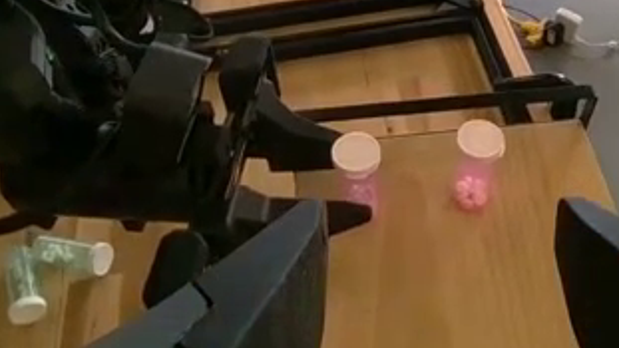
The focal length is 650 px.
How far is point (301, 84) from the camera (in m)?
0.68
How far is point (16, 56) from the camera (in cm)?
29.0
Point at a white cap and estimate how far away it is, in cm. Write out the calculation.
Location: (359, 152)
Endpoints: (331, 155), (381, 155)
Span in pixels = 381 - 331 = 50 px
Physical span ~ 2.8 cm
Depth = focal length * physical span / span in pixels = 650 * 2.8 / 50 = 36.4 cm
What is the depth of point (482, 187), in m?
0.38
